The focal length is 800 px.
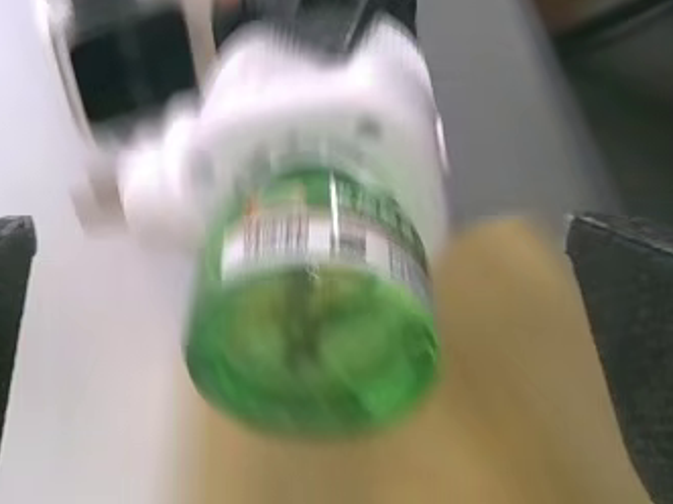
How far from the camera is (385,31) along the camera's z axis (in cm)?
19.2

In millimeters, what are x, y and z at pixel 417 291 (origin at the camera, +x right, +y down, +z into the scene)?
(12, 6, 133)

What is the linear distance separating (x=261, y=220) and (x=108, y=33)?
12.5cm

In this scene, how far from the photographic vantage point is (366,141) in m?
0.16

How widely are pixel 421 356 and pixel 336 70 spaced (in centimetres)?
6.5

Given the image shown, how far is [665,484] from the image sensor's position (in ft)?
0.29

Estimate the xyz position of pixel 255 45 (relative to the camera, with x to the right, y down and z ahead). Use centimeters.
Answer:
(-1.9, -4.8, 18.2)

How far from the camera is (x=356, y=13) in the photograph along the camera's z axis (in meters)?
0.19

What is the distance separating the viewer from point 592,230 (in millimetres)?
101

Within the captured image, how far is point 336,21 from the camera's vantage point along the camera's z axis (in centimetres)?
18.5

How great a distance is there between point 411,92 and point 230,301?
0.07m

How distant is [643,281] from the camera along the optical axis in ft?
0.30

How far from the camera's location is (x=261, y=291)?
0.13m

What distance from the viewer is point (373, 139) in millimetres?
156

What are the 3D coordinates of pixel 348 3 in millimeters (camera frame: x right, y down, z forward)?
(3, -61, 194)
